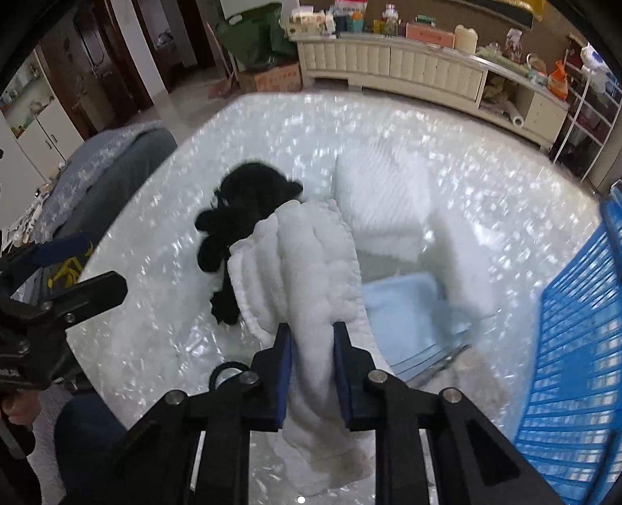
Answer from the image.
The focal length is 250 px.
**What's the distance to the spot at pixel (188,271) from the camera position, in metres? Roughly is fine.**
0.22 metres.

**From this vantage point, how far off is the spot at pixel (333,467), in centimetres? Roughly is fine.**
9 centimetres.

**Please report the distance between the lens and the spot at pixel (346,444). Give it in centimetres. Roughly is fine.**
9 centimetres.

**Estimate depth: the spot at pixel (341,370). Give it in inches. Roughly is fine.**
3 inches.

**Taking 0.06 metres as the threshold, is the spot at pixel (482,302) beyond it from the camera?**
Yes.

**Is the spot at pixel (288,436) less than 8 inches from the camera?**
Yes.

